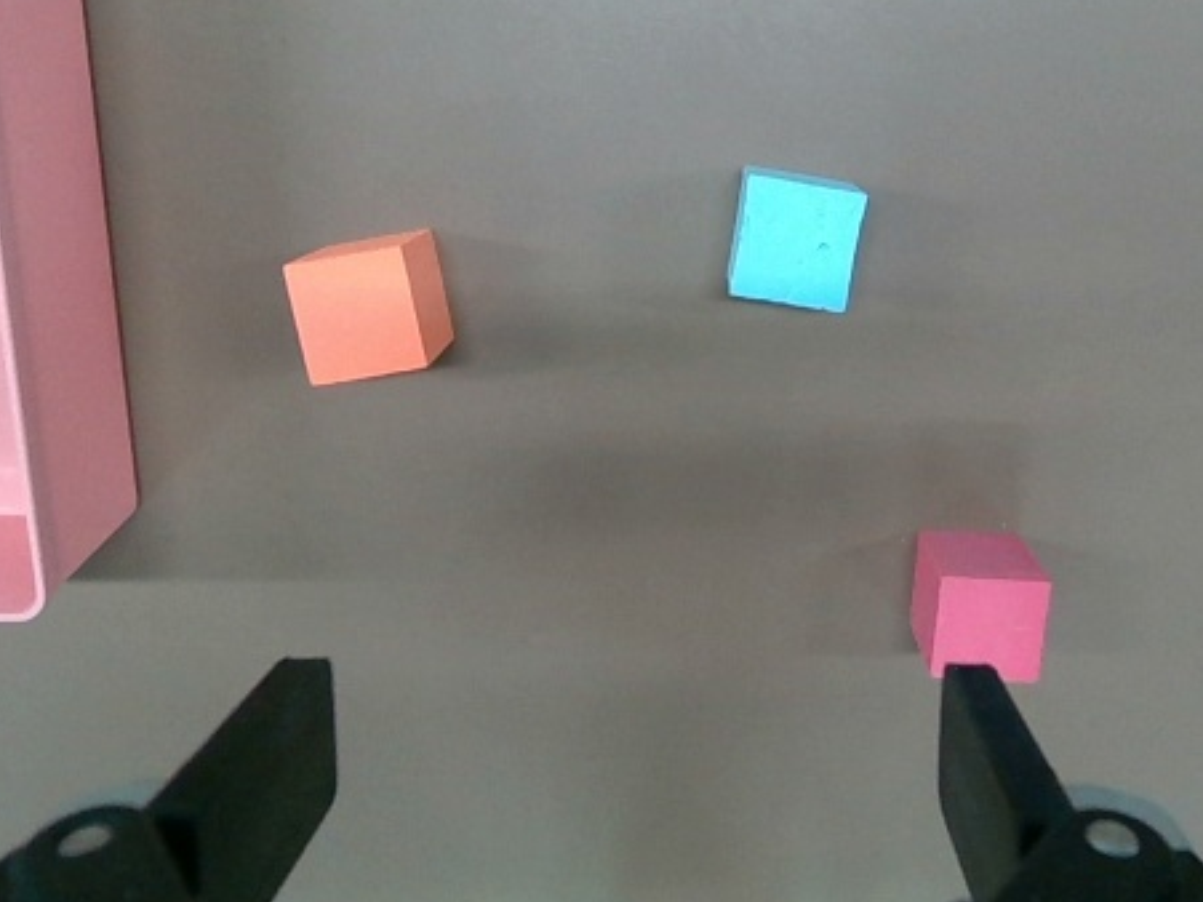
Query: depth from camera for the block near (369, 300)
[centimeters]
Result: 50.1 cm
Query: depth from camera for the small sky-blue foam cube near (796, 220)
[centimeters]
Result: 49.6 cm
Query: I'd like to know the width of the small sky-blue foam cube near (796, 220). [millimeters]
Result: 59 mm
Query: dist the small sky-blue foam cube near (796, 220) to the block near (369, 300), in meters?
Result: 0.210 m
